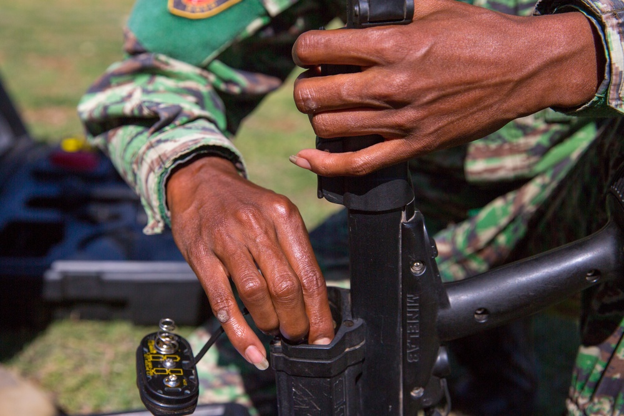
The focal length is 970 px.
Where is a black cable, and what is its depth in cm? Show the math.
Position in the image: (211, 343)
Edge pixels: (186, 367), (245, 308)
Size in pixels = √((245 − 186)² + (367 − 308)²) = 83 px
Real size ≈ 8.0 cm
Depth = focal length × real size ÷ size in pixels = 970 × 8.0 ÷ 83 = 93.5 cm
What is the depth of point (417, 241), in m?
0.92
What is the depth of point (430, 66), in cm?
84.3
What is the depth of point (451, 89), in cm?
85.8
